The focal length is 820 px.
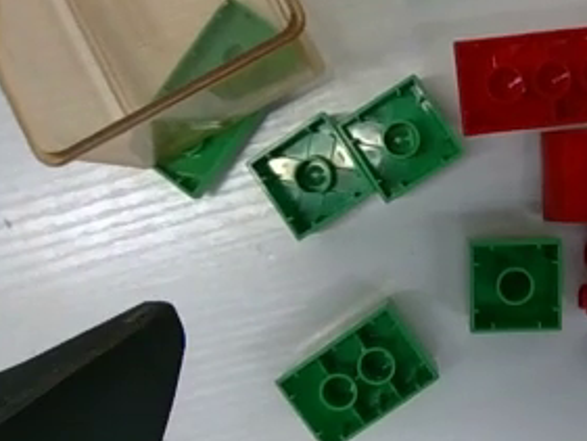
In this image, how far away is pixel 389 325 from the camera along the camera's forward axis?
0.283 meters

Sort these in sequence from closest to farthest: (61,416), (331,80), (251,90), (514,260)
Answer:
(61,416) → (251,90) → (514,260) → (331,80)

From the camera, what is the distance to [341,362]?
11.28 inches

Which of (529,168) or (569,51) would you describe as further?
(529,168)

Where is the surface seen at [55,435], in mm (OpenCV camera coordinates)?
(-30, 27, 110)

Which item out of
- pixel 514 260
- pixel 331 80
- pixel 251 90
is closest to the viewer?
pixel 251 90

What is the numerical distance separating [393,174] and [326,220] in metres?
0.028

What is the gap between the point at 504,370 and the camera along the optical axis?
29.6cm

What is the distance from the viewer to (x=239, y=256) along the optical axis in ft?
1.003

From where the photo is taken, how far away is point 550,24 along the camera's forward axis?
0.284m

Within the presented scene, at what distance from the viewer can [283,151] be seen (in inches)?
11.26

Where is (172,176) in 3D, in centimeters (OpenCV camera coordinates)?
(-4.1, -1.5, 29.7)

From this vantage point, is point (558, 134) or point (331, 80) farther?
point (331, 80)

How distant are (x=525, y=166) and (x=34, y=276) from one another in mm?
183

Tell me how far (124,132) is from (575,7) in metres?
0.163

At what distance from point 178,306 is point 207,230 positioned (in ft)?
0.098

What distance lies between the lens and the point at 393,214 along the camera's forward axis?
0.296 m

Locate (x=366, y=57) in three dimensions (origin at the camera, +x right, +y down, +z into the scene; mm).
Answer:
(27, -58, 294)

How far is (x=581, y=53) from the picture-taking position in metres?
0.264

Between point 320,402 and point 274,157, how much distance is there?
86mm

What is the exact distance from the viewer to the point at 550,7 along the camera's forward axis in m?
0.283

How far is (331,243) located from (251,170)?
4.1cm

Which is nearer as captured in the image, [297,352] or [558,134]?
[558,134]
